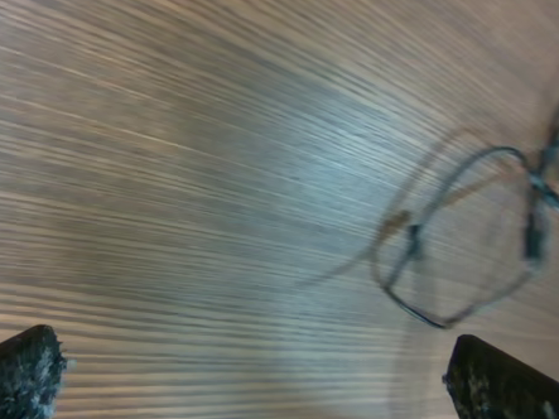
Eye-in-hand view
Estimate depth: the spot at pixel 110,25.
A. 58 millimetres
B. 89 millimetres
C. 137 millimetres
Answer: C
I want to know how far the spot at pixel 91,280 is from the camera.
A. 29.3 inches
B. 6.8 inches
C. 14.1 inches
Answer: B
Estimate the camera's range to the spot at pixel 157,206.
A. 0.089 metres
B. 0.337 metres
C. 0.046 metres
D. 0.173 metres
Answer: D
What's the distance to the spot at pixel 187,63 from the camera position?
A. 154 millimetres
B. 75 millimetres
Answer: A
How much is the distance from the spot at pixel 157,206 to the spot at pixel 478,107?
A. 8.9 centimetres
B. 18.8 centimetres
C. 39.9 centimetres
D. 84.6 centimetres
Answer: B
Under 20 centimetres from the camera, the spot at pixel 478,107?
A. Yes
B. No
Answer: B
